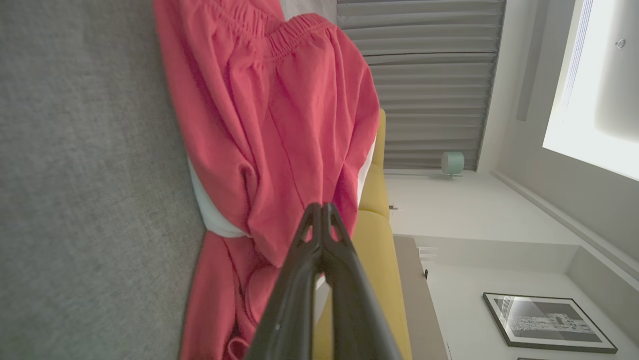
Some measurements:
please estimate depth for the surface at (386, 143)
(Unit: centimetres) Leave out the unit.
354.3
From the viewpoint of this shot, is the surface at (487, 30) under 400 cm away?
yes
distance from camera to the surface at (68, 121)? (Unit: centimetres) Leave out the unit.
9.2
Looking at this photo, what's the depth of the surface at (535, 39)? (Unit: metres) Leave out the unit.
2.625
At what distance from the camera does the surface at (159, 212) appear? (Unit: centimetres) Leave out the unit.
13.4
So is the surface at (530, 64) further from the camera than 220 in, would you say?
no
